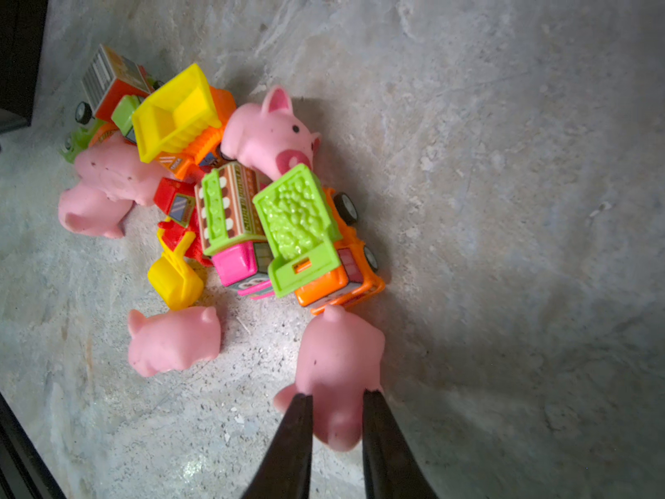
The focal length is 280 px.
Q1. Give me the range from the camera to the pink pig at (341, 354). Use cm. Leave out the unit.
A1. 8.8

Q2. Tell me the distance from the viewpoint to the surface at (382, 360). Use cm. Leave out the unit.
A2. 10.7

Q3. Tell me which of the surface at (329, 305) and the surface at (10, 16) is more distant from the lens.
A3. surface at (10, 16)

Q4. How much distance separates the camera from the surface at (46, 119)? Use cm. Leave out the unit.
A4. 24.8

